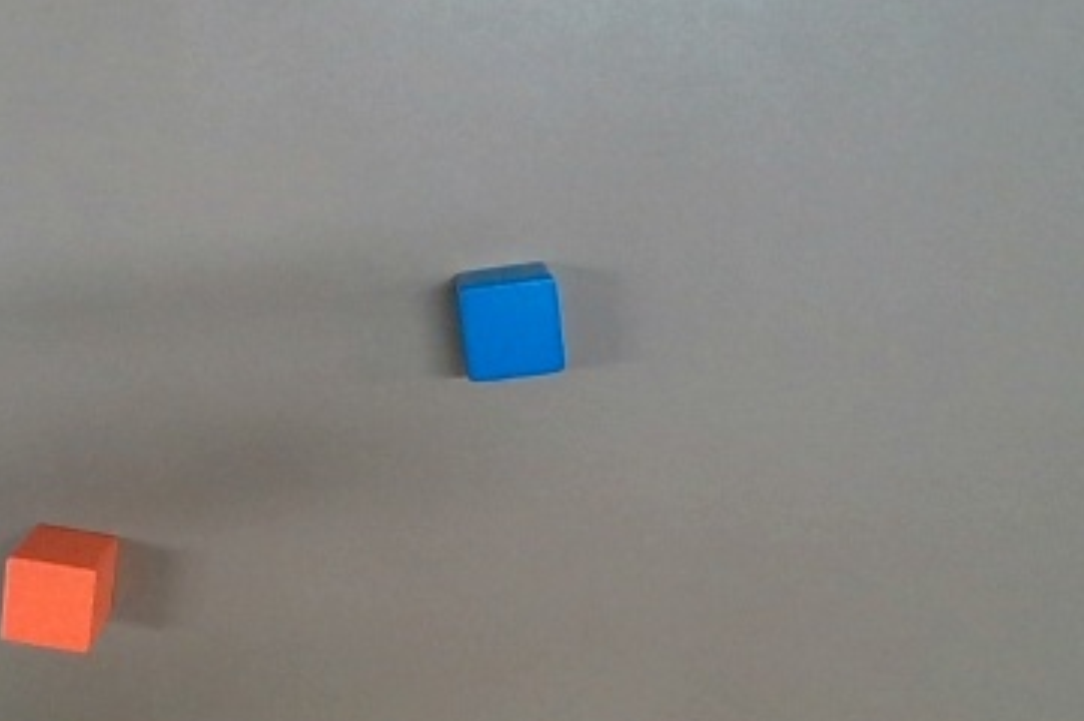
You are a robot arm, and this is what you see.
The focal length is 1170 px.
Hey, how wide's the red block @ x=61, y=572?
5.6 centimetres
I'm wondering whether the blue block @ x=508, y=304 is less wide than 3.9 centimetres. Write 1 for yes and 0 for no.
0
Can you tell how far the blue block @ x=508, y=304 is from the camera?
58.2 centimetres
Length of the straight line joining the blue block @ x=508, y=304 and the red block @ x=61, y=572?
27.9 centimetres
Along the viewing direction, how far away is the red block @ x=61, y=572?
62.5 centimetres
